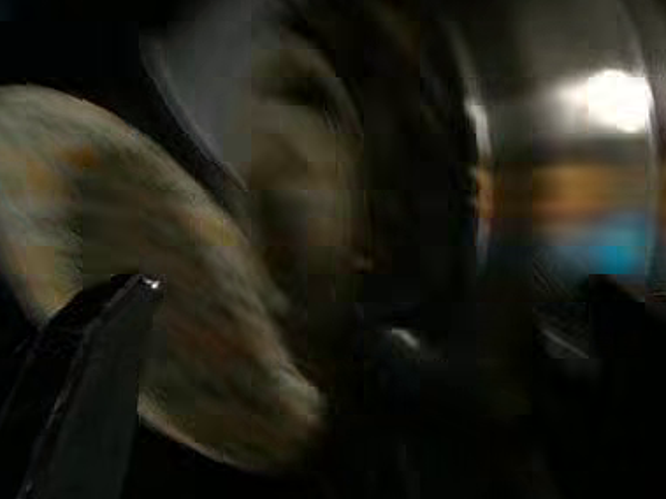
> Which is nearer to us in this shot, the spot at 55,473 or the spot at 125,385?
the spot at 55,473
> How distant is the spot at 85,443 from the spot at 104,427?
approx. 0.8 cm
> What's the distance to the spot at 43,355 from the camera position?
approx. 8.0 cm
